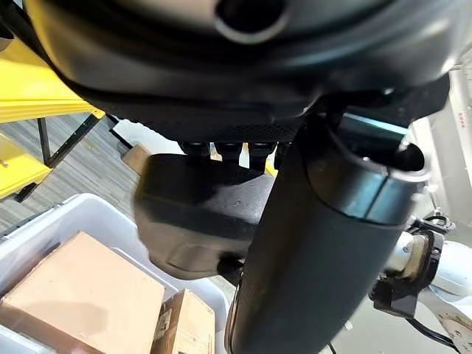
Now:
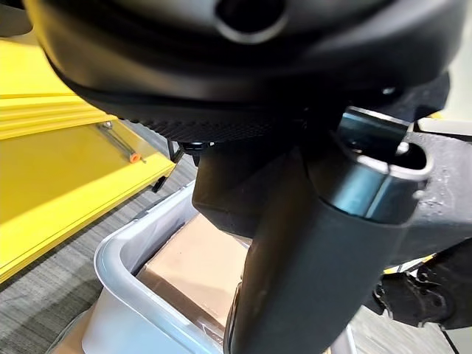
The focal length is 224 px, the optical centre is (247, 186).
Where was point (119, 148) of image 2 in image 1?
out of view
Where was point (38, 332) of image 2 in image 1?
out of view
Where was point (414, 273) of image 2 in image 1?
hidden
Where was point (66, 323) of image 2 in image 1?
out of view
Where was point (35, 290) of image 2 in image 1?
out of view
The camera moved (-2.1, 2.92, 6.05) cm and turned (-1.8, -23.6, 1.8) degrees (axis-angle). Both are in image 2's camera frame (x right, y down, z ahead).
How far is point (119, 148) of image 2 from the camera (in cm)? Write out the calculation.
Same point in image 1: out of view, so can't triangulate
Depth ≈ 76.5 cm
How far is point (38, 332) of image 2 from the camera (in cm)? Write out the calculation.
Same point in image 1: out of view, so can't triangulate
Depth ≈ 47.0 cm
